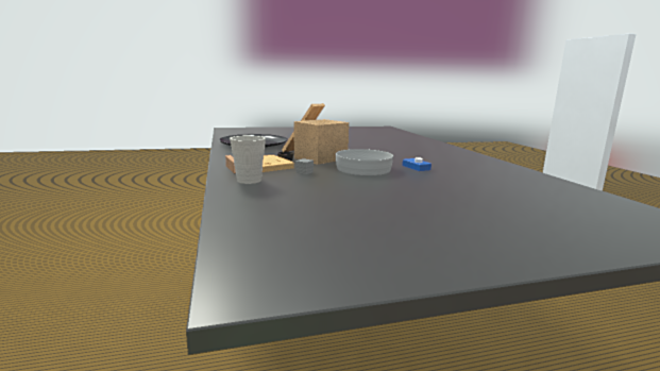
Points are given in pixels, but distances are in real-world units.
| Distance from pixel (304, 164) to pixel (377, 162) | 7.1 inches |
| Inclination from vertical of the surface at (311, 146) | 0 degrees |
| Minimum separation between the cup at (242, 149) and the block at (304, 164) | 3.9 inches |
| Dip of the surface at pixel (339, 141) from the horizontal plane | 90 degrees |
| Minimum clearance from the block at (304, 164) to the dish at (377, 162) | 2.6 inches |
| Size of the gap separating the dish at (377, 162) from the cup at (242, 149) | 7.9 inches |
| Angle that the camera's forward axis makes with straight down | 74 degrees |
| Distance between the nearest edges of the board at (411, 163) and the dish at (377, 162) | 1.9 inches |
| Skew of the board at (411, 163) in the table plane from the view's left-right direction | 63 degrees |
